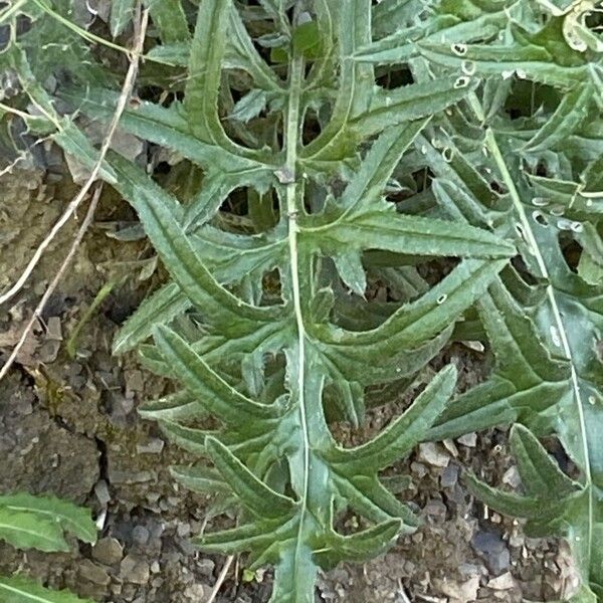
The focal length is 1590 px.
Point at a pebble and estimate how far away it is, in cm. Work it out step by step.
Pixel: (492, 550)
Edge pixels: (479, 532), (506, 569)
Apparent size = √((506 - 479)² + (569 - 532)²) = 46 px
True size ≈ 2.2 cm
Distance = focal length · true size / apparent size = 1590 · 2.2 / 46 = 76.0 cm
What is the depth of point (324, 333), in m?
0.613
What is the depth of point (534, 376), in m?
0.619
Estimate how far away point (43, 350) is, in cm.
73.8
